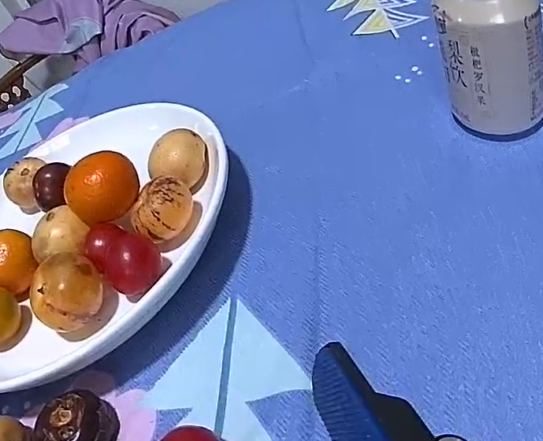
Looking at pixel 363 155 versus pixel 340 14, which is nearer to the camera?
pixel 363 155

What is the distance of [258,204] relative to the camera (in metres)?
0.294

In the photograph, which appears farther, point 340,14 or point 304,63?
point 340,14

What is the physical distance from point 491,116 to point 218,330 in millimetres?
190

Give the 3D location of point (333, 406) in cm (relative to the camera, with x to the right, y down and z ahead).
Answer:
(1.6, 4.3, 10.9)

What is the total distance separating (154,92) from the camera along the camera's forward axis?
1.480ft

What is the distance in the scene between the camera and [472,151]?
26.6cm

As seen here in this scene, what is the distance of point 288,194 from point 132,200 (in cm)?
9.3

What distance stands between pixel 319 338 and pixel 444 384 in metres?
0.063

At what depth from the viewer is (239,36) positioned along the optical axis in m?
0.472

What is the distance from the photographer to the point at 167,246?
275 mm

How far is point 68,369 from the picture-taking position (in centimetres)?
21.3

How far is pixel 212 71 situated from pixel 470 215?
29.1 centimetres

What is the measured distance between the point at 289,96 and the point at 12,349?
0.267 metres

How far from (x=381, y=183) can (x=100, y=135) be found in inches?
9.25

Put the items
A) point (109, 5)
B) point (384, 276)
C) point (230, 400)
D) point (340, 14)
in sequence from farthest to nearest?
1. point (109, 5)
2. point (340, 14)
3. point (384, 276)
4. point (230, 400)

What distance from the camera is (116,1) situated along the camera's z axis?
0.998 metres

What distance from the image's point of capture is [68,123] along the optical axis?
476mm

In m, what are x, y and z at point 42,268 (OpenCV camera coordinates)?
(-0.122, 0.026, 0.239)

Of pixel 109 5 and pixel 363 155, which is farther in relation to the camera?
pixel 109 5

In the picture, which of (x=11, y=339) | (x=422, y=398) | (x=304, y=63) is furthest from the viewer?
(x=304, y=63)

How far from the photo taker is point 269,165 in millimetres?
316

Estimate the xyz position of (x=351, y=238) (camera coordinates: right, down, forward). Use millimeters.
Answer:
(42, 9, 253)
